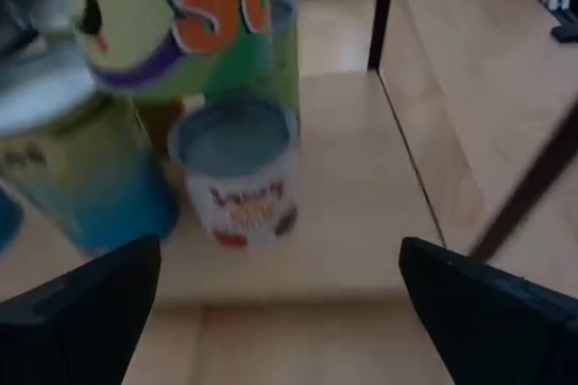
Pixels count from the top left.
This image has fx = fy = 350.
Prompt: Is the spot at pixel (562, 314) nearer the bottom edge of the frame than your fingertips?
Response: Yes.

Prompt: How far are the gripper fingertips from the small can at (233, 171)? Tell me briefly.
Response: Looks like 2.6 inches.

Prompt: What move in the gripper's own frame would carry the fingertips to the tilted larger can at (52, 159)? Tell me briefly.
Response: You'd move 3.6 inches to the left, 0.9 inches up and 1.5 inches forward.

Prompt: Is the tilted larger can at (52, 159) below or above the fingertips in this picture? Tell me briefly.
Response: In the picture, the tilted larger can at (52, 159) is above the fingertips.

